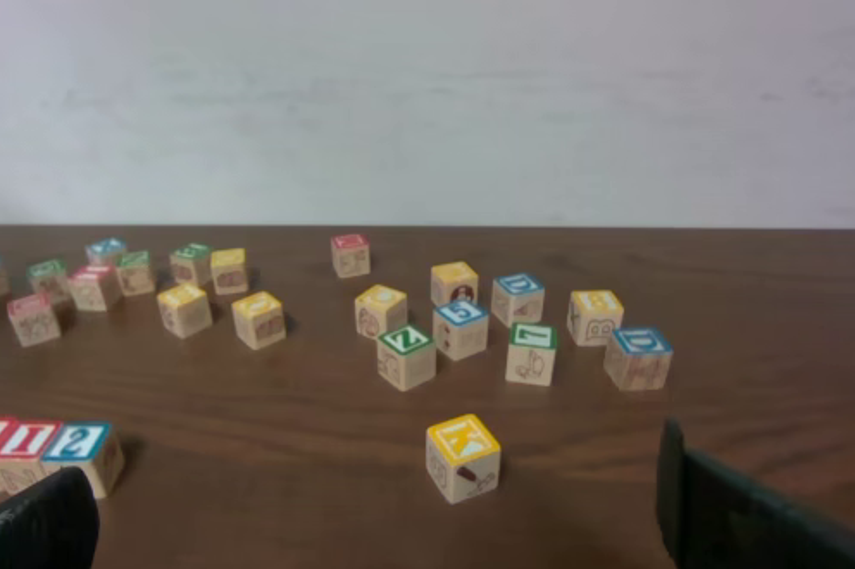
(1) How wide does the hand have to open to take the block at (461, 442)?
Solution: Somewhere near 4.3 cm.
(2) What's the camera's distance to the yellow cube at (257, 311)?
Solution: Approximately 42.3 cm.
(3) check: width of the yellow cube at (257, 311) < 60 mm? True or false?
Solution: true
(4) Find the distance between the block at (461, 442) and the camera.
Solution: Estimated at 29.7 cm.
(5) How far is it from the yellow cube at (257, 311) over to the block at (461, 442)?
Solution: About 19.5 cm, straight-line.
